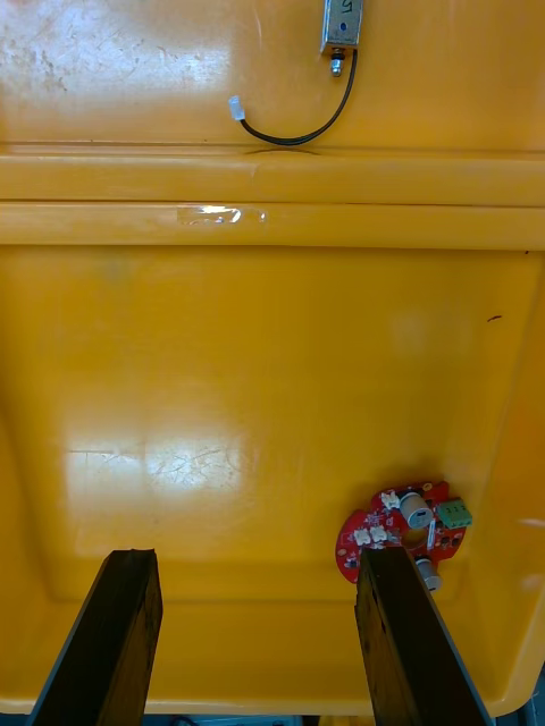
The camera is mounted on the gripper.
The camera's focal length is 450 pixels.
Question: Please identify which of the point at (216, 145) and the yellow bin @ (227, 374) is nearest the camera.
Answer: point at (216, 145)

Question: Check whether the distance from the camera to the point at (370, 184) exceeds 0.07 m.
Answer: Yep

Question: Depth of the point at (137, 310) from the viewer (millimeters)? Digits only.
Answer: 238

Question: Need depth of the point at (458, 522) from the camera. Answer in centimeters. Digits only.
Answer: 27.5

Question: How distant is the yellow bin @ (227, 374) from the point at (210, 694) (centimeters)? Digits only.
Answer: 20.6

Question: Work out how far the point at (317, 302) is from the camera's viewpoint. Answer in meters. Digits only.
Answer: 0.237

